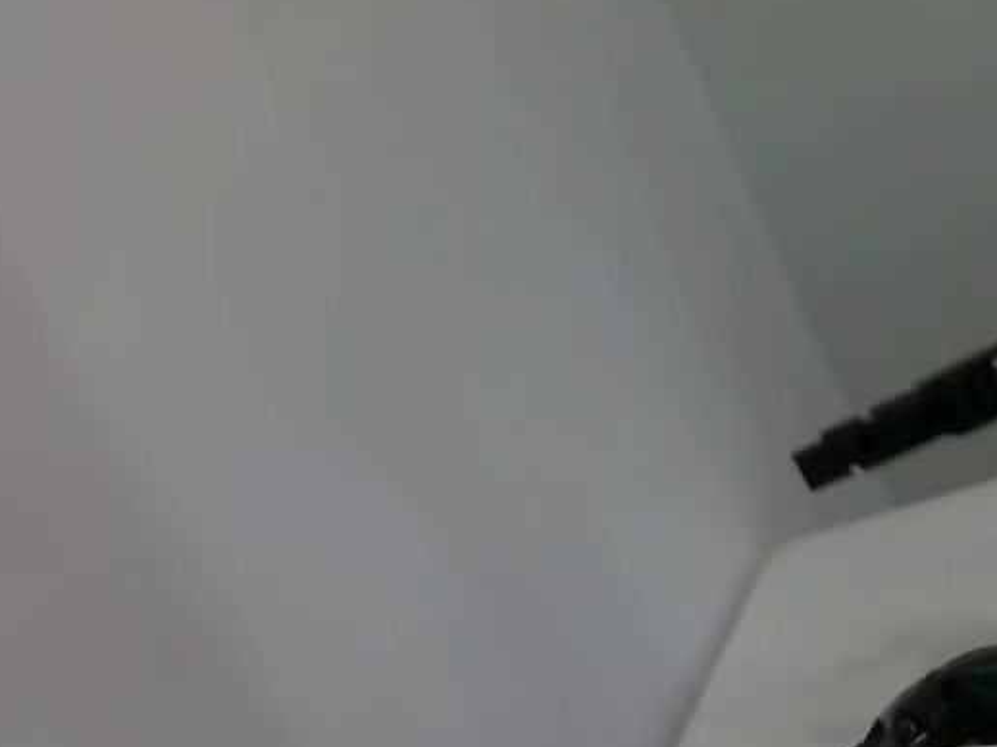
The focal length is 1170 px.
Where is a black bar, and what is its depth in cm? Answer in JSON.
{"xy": [969, 395], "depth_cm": 49.7}
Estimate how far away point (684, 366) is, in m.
0.79
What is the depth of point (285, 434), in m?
0.44
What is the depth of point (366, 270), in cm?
51.3
